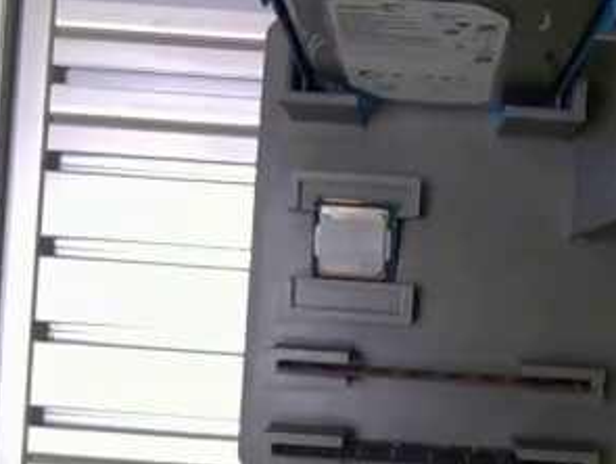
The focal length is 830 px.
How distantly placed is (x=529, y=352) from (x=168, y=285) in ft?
0.550

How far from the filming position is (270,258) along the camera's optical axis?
0.376 m

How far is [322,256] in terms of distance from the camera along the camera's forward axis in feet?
1.207

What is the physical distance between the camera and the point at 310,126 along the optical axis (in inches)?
14.93

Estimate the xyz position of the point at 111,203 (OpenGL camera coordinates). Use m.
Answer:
(-0.089, 0.012, -0.397)

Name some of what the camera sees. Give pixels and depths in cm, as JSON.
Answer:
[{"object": "similar stick", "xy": [439, 456], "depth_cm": 35.7}, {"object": "ram", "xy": [439, 370], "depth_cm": 36.3}, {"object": "grey holder", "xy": [466, 302], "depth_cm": 36.4}, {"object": "processor chip", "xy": [358, 241], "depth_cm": 36.5}]

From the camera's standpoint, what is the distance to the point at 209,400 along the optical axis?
1.258ft

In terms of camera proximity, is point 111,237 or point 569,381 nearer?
point 569,381

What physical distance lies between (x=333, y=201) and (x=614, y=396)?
15.3 cm

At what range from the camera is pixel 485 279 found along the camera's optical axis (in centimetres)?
36.3

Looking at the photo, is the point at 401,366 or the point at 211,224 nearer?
the point at 401,366

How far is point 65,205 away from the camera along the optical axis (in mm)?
399

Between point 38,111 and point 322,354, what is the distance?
17.5cm

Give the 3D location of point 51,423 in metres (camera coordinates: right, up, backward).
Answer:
(-0.118, -0.089, -0.394)

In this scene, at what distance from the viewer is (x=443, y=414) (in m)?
0.361

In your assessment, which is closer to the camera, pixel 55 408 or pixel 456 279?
pixel 456 279

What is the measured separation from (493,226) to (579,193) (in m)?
0.040

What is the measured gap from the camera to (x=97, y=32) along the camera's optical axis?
1.329ft
